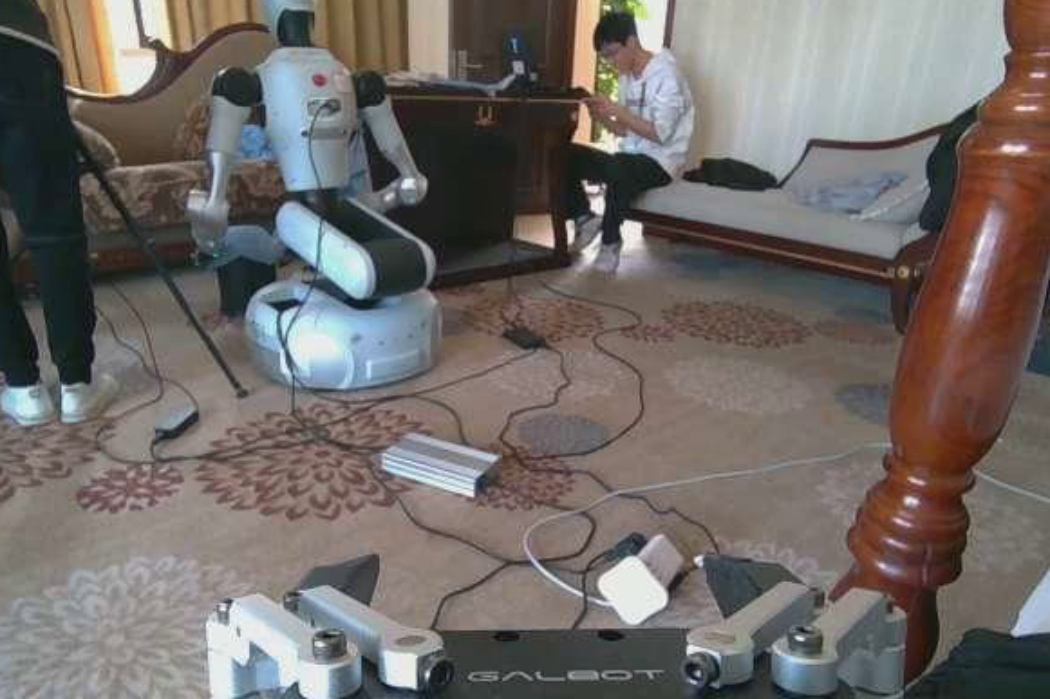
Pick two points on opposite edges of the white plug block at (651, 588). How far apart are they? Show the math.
Real size ≈ 10.5 cm
Opposite edges: (629, 557), (665, 606)
Size in the image = sqrt((665 - 629)^2 + (606 - 557)^2) = 61 px
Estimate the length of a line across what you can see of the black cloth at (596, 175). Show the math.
Real size ≈ 40.0 cm
Opposite edges: (570, 152), (630, 204)
Size in the image = sqrt((630 - 570)^2 + (204 - 152)^2) = 79 px
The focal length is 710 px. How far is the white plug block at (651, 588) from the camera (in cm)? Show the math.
Distance = focal length * real size / size in the image = 710 * 10.5 / 61 = 122.2 cm
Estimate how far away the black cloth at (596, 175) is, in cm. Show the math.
Distance = focal length * real size / size in the image = 710 * 40.0 / 79 = 359.5 cm
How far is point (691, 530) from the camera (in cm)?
151.2
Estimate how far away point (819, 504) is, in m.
1.62
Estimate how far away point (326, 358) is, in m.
1.99
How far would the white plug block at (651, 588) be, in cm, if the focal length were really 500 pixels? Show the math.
Distance = focal length * real size / size in the image = 500 * 10.5 / 61 = 86.1 cm
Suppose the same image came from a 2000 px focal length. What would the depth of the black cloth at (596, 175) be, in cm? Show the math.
Distance = focal length * real size / size in the image = 2000 * 40.0 / 79 = 1012.7 cm
